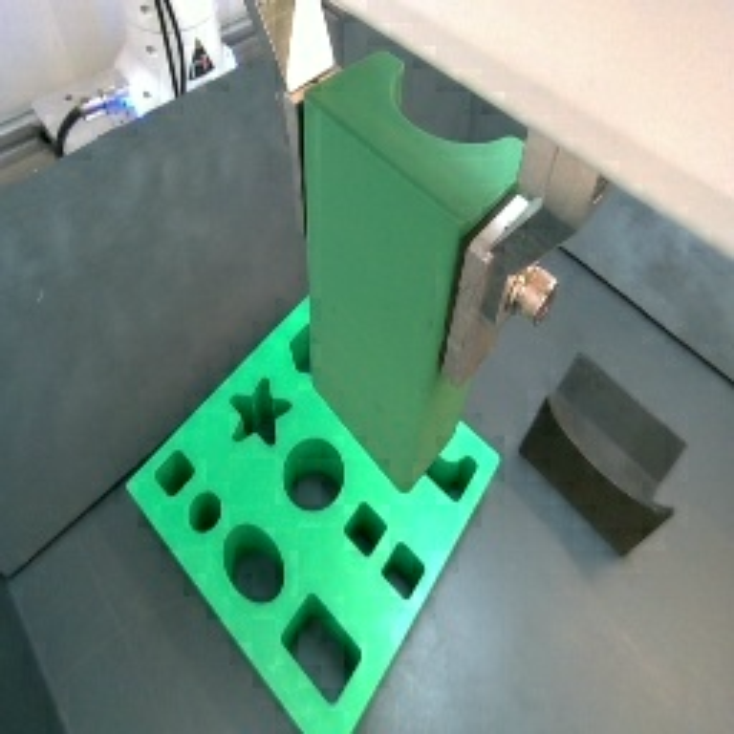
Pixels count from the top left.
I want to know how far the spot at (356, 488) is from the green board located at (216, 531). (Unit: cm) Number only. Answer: 11.5
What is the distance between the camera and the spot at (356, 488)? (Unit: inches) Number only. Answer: 14.8
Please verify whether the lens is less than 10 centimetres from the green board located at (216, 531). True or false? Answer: false
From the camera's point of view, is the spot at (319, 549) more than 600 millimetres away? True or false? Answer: false
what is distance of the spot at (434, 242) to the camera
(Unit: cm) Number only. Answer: 11.6
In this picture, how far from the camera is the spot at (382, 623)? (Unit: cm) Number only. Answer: 32.8
